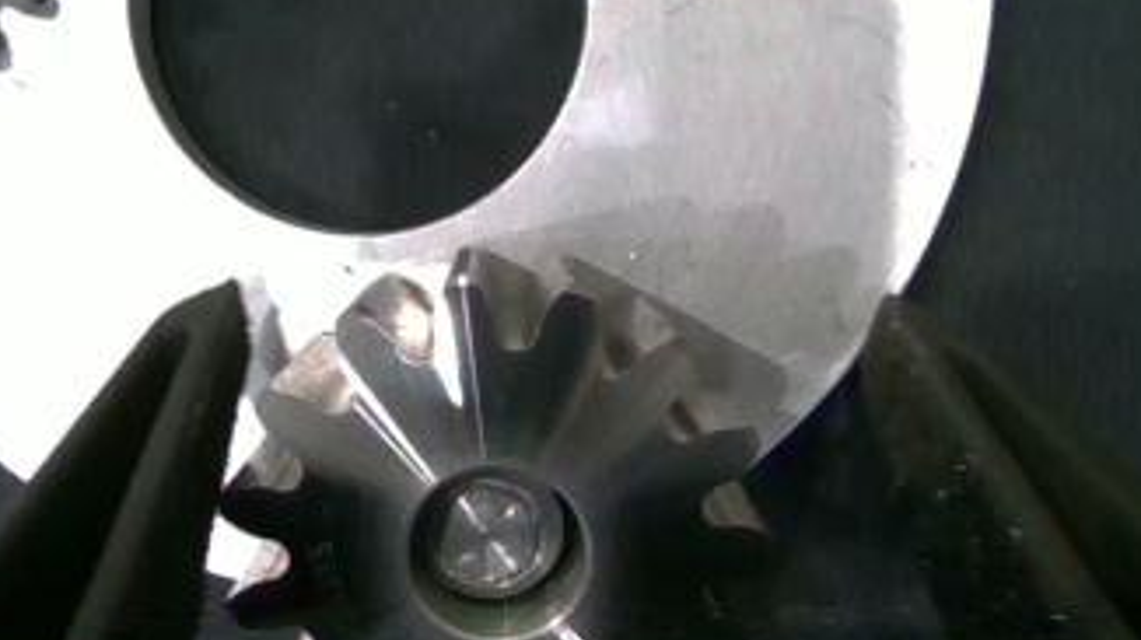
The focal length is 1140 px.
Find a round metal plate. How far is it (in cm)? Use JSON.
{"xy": [736, 173], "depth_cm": 12.7}
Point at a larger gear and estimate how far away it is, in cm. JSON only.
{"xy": [488, 487], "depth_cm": 10.4}
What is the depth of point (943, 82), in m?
0.125
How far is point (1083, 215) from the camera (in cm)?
13.4
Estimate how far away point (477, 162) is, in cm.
13.3
